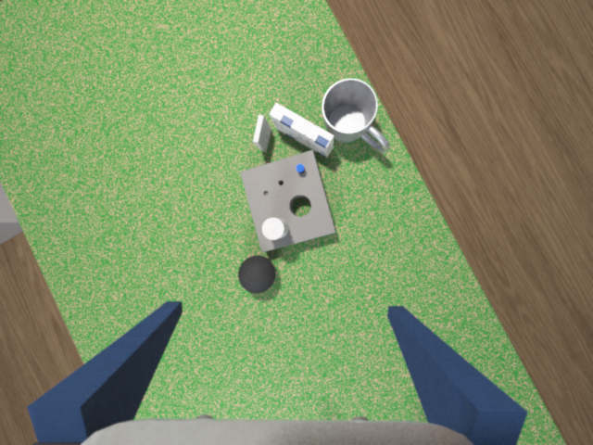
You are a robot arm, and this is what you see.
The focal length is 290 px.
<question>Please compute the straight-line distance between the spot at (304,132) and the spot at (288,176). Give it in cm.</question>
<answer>6.8 cm</answer>
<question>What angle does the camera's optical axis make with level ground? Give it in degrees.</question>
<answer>84°</answer>
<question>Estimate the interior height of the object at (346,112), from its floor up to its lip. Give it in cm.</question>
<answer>6.8 cm</answer>
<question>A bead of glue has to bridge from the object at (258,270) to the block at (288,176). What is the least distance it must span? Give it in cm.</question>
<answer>0.6 cm</answer>
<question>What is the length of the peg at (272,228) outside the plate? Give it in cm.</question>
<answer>4.8 cm</answer>
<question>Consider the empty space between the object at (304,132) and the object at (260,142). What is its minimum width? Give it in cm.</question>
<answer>0.9 cm</answer>
